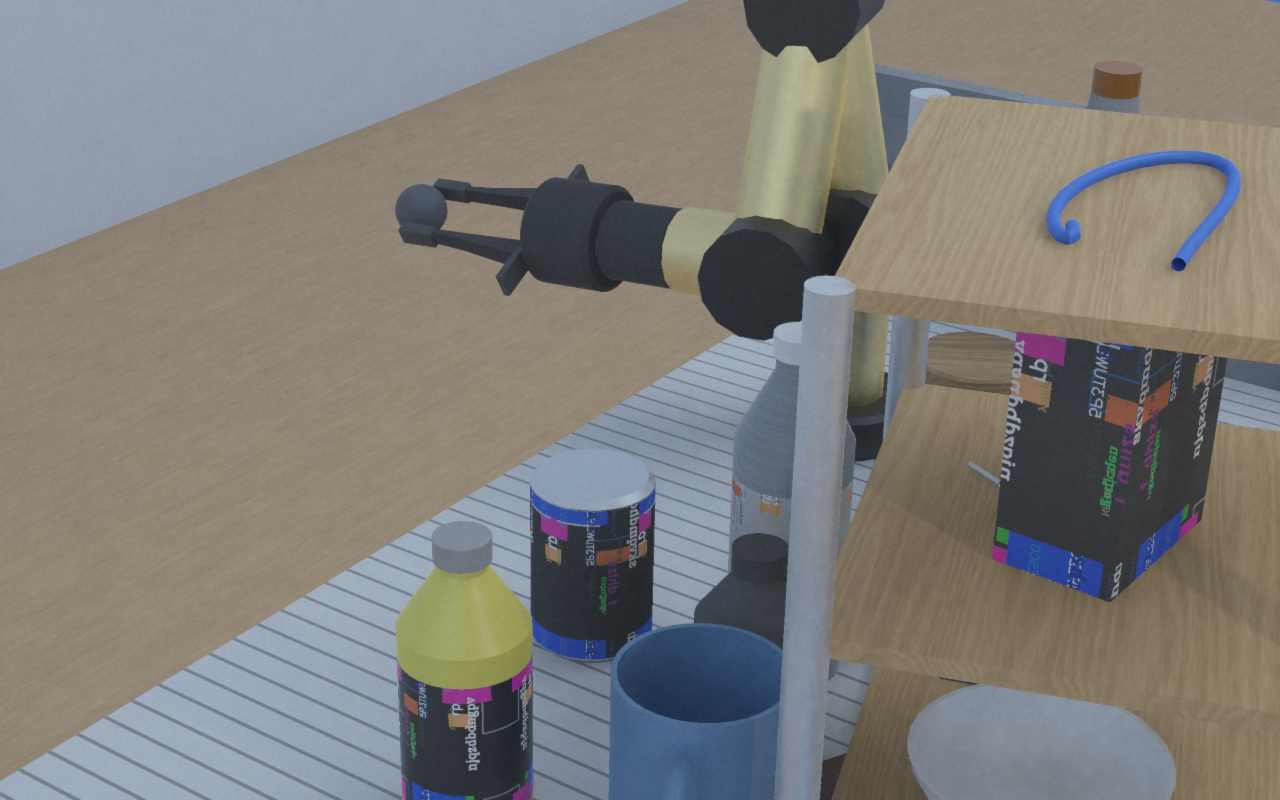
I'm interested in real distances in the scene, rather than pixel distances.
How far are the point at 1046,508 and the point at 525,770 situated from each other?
30.5 cm

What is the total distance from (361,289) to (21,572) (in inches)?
40.11

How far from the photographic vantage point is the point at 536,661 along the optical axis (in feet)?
3.927

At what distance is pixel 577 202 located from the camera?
1.413m

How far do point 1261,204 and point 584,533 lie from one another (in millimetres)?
428

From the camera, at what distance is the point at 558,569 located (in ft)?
3.839

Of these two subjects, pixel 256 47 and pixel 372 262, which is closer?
pixel 372 262

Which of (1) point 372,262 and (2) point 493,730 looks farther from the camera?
(1) point 372,262

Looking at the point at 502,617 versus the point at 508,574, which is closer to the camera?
the point at 502,617

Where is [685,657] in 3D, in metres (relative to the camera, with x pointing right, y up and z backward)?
(0.023, -0.133, -1.035)

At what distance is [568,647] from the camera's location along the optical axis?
1190 millimetres

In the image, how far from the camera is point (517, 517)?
135.5cm

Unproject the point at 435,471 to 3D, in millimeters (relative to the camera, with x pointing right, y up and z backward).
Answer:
(-292, -102, -2867)

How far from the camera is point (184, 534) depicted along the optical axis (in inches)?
105.93

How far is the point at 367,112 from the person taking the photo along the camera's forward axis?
14.005 ft

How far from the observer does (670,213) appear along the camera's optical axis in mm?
1391

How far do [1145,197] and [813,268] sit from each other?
1.364 feet
